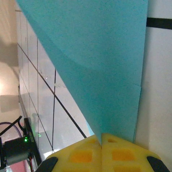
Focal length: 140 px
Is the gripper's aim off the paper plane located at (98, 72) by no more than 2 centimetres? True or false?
False.
